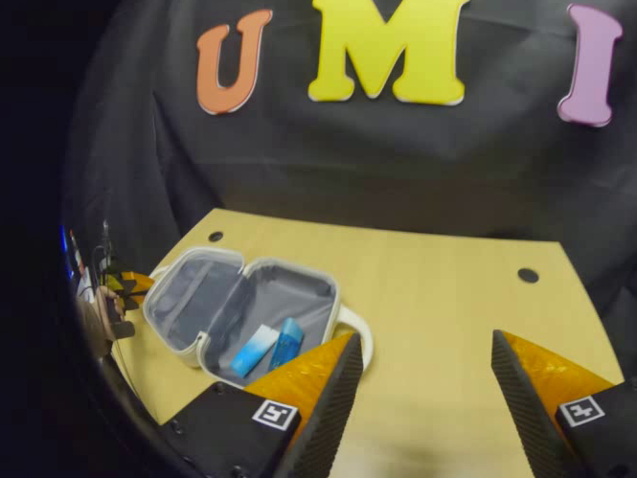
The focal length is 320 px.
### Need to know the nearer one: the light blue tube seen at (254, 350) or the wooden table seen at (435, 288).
the light blue tube

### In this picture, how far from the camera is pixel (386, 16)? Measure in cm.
47.6 cm

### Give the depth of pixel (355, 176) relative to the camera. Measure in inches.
28.3 in

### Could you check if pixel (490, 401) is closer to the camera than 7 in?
no

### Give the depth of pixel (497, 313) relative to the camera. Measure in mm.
495 mm

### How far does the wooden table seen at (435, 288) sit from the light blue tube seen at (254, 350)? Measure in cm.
36.7 cm

